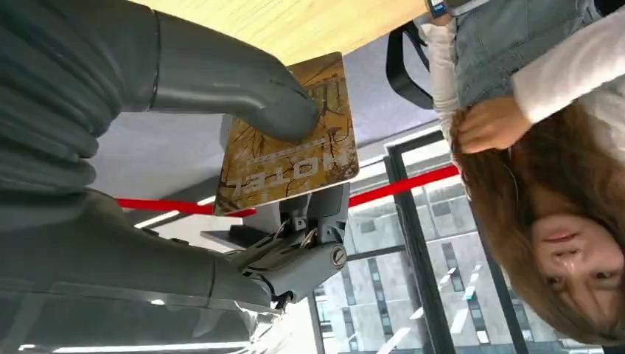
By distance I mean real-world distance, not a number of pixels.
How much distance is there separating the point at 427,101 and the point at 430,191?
7.230 ft

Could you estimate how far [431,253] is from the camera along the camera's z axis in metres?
2.828

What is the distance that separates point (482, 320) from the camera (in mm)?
2499

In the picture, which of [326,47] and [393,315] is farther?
[393,315]

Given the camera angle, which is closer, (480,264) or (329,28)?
(329,28)

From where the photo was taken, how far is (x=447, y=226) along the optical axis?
280.6cm

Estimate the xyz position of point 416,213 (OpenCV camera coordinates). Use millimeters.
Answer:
(946, 314, 2901)

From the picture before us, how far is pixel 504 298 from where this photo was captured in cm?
244.2

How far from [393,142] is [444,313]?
4.936 ft

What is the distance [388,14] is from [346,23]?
2.53 inches

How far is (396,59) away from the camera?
836mm

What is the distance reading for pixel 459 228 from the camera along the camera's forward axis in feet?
9.025

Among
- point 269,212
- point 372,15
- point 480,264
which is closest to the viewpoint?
point 372,15

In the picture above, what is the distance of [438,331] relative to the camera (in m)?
2.612

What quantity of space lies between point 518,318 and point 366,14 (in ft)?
8.967

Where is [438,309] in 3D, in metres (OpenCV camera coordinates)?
(1.055, 1.091, 2.655)

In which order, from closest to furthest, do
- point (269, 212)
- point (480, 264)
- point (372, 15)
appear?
point (372, 15) → point (269, 212) → point (480, 264)

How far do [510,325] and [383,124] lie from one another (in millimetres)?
1812

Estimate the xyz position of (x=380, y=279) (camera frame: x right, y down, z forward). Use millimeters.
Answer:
(637, 947, 2993)

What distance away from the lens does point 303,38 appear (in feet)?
1.612

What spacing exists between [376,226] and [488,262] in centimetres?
99.4

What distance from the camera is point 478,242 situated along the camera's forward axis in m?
2.645

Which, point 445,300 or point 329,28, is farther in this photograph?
point 445,300
